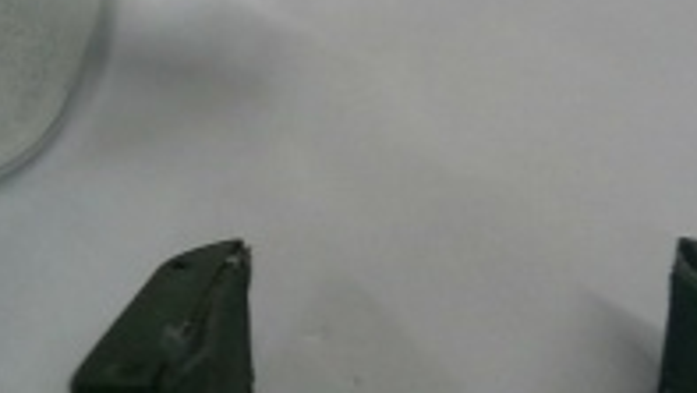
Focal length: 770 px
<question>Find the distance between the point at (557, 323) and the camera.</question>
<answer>Approximately 11.2 cm</answer>
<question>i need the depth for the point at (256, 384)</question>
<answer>Approximately 10.9 cm</answer>
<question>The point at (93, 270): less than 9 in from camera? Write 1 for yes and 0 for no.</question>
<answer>1</answer>
